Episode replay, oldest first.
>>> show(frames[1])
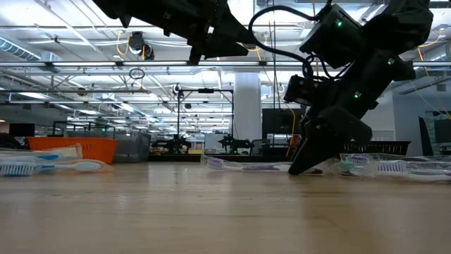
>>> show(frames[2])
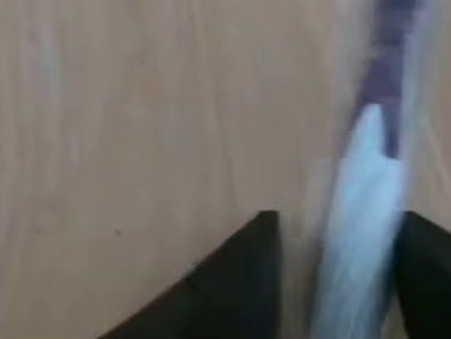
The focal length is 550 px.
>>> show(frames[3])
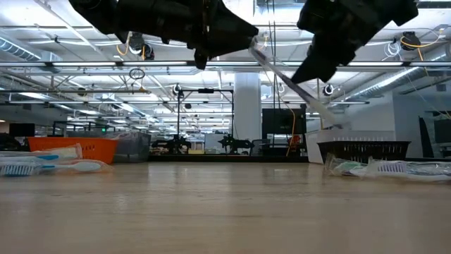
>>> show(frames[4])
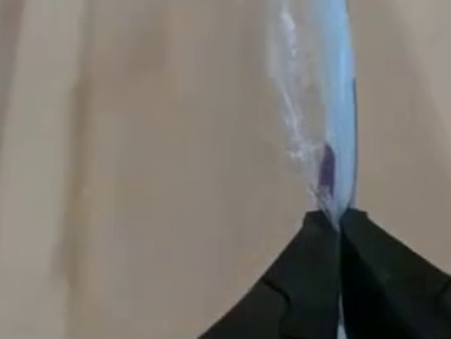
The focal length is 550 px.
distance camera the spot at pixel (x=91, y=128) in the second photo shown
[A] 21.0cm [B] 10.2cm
B

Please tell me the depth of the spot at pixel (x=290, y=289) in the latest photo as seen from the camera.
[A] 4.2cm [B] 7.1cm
B

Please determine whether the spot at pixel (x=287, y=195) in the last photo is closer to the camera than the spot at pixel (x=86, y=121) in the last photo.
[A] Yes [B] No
A

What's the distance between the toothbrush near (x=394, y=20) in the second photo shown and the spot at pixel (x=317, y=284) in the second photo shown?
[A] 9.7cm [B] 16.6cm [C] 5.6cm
C

